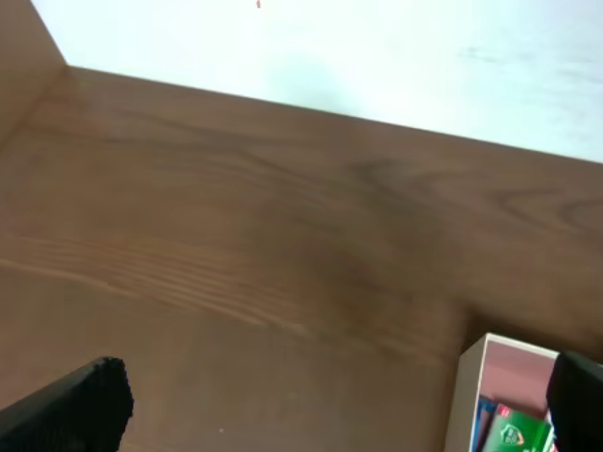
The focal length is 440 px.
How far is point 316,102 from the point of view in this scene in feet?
2.261

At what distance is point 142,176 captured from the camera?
64.0 cm

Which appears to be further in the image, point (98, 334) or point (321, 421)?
point (98, 334)

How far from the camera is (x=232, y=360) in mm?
506

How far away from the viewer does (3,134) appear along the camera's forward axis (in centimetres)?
67.0

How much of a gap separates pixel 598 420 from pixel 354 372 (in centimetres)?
43.9

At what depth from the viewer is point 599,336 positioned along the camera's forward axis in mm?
507

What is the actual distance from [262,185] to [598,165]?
1.652 ft

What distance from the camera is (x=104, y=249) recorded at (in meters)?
0.581

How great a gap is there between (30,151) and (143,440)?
0.452m

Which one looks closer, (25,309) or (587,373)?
(587,373)

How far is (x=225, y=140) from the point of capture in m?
0.672

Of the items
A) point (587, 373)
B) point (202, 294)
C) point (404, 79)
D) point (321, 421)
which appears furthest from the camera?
point (404, 79)

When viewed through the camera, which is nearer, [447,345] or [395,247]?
[447,345]

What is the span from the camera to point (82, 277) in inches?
22.13

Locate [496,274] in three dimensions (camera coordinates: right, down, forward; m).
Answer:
(0.249, 0.062, 0.551)

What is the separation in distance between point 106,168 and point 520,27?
577mm

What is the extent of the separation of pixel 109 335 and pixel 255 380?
0.586 feet

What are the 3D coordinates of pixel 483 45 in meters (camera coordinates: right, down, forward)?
(0.227, -0.225, 0.533)

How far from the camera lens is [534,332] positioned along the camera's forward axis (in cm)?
51.2

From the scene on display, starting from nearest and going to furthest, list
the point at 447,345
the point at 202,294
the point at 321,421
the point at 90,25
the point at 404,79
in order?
the point at 321,421 < the point at 447,345 < the point at 202,294 < the point at 404,79 < the point at 90,25

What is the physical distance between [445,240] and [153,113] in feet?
1.582

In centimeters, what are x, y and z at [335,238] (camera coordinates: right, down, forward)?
(4.5, 1.7, 58.1)
